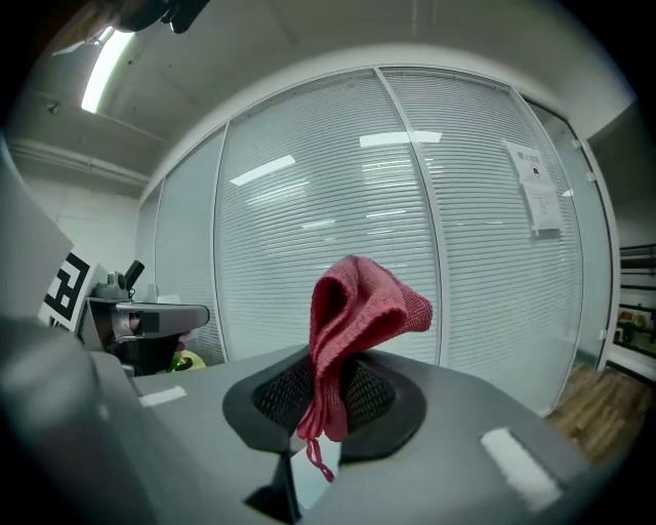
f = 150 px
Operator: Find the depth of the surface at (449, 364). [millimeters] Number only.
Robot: 473
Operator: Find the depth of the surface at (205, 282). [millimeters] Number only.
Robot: 753
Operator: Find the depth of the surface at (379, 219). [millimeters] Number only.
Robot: 569
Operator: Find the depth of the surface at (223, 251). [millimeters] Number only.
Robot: 742
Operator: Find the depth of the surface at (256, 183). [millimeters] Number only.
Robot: 704
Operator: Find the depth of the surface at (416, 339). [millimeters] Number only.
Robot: 528
